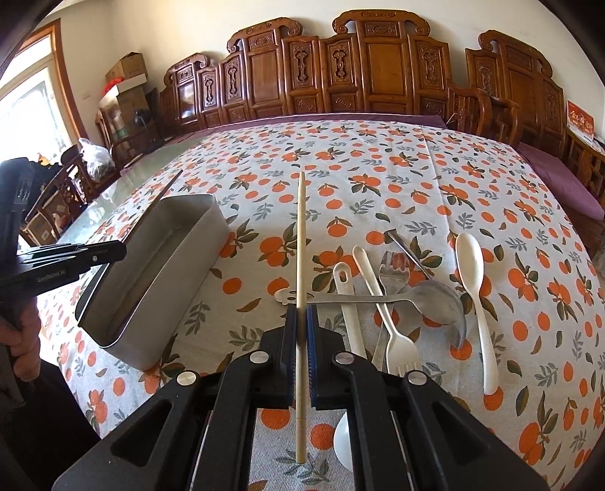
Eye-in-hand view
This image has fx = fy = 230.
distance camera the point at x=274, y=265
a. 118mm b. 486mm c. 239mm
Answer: c. 239mm
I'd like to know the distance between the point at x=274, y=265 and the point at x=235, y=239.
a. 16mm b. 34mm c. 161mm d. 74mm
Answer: d. 74mm
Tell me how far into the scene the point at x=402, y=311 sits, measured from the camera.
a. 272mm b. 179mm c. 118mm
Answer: b. 179mm
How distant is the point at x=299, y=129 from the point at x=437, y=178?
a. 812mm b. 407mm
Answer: b. 407mm
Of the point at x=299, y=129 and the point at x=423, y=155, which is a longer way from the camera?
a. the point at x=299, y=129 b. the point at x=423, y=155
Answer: a. the point at x=299, y=129
